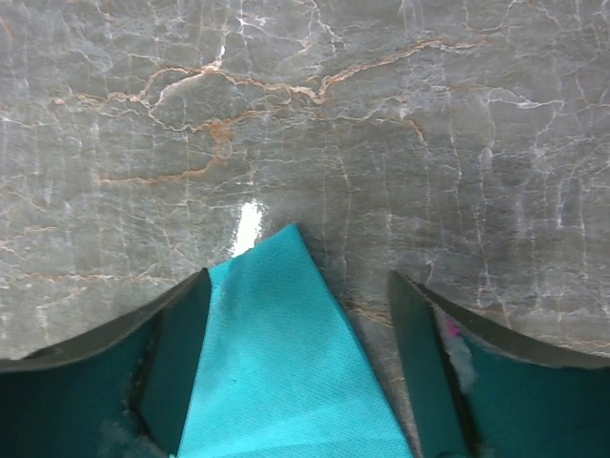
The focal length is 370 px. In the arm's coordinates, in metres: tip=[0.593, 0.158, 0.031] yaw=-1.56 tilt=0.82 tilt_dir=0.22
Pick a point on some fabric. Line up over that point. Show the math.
Fabric: at (287, 386)
Going straight down, the gripper lands at: (303, 277)
Offset right in the picture ≈ -0.009 m
Offset up in the picture ≈ -0.051 m
Picture right, in the arm's axes = (cos(yaw), sin(yaw)) = (cos(-1.56), sin(-1.56)) = (0.011, -1.000)
Picture up, in the arm's axes = (-sin(yaw), cos(yaw)) = (1.000, 0.011)
Move = offset right · picture right + offset up · picture up = -0.009 · (0.011, -1.000) + (-0.051) · (1.000, 0.011) = (-0.051, 0.008) m
Goal = tip + move = (0.593, 0.158) + (-0.051, 0.008) = (0.542, 0.166) m
Length of the move = √((-0.051)² + 0.008²) = 0.052 m
Lined up already (within 0.02 m)? 0.052 ≥ 0.02, so no
